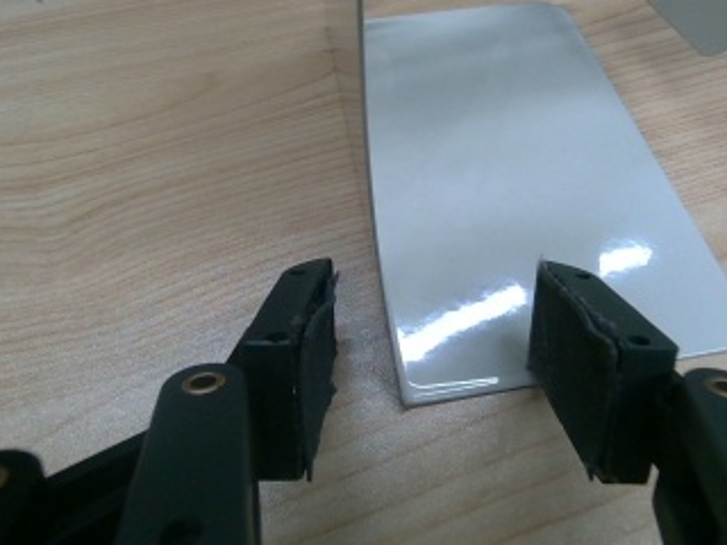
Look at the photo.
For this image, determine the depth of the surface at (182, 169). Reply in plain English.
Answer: The surface at (182, 169) sits 13.9 centimetres from the camera.
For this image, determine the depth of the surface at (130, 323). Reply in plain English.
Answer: The surface at (130, 323) sits 11.4 centimetres from the camera.
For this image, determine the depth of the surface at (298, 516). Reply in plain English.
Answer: The surface at (298, 516) sits 9.3 centimetres from the camera.
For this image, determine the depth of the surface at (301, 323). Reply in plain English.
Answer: The surface at (301, 323) sits 7.4 centimetres from the camera.
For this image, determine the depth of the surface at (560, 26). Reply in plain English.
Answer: The surface at (560, 26) sits 17.2 centimetres from the camera.
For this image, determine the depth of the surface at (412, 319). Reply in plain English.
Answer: The surface at (412, 319) sits 11.4 centimetres from the camera.
